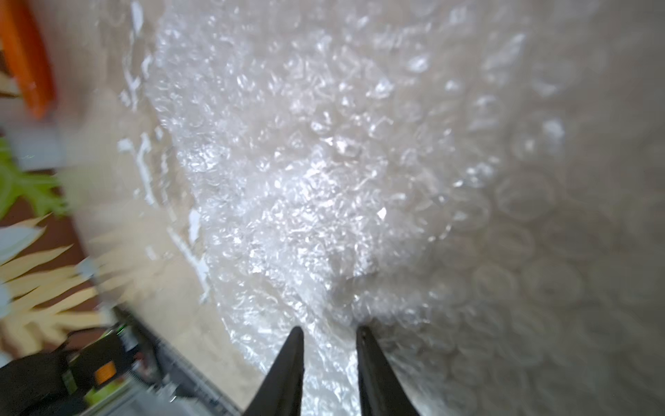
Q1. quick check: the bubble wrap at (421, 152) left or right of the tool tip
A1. Right.

